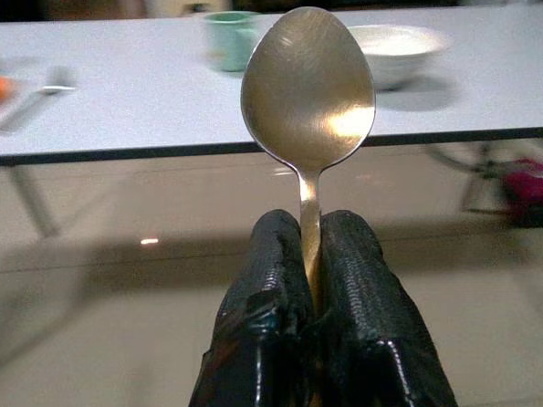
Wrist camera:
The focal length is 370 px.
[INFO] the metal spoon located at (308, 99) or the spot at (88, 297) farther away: the spot at (88, 297)
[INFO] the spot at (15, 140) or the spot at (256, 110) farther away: the spot at (15, 140)
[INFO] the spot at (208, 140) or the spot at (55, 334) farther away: the spot at (55, 334)
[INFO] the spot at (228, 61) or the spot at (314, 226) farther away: the spot at (228, 61)
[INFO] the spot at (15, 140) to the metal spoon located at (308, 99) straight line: 43.6 cm
